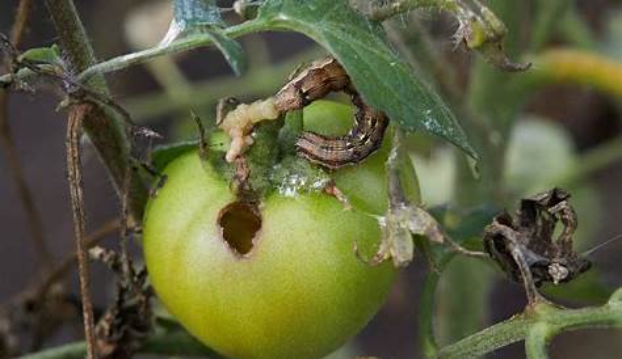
Question: To grasp the chewed hole at [239, 226], what opening width is needed?
Answer: 0.8 cm

Question: What's the depth to the plant debris at [537, 243]?
Answer: 35.8 cm

Question: How long is the damaged leaf at [403, 216] at its longest point?
Answer: 2.7 cm

Question: will need to grip the plant debris at [537, 243], how wide is it
Answer: 2.3 cm

Question: Please work out how wide the damaged leaf at [403, 216] is.
Answer: 1.0 cm

